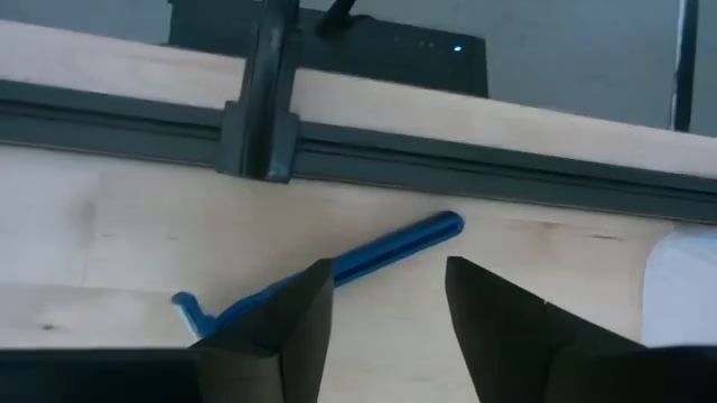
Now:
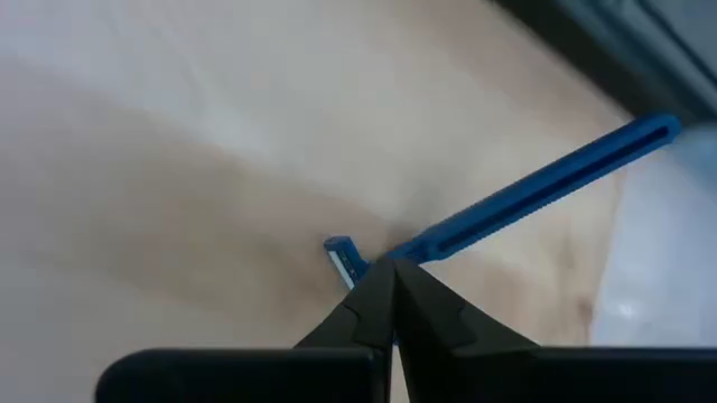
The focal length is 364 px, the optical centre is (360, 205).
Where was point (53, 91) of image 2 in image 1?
out of view
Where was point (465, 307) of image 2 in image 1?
on the gripper
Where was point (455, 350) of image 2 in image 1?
on the gripper
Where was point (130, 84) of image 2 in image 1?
out of view
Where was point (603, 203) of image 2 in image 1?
hidden
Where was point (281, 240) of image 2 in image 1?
out of view
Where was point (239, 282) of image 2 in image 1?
out of view
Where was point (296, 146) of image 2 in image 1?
out of view
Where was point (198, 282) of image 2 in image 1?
out of view
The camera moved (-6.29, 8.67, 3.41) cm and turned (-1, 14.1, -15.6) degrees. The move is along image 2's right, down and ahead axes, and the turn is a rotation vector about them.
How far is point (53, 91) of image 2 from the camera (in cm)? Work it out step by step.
Same point in image 1: out of view, so can't triangulate
Depth by eye ≈ 7.9 cm
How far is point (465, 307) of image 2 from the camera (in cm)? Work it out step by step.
Same point in image 1: it moves with the camera, so can't triangulate
Depth by eye ≈ 7.3 cm
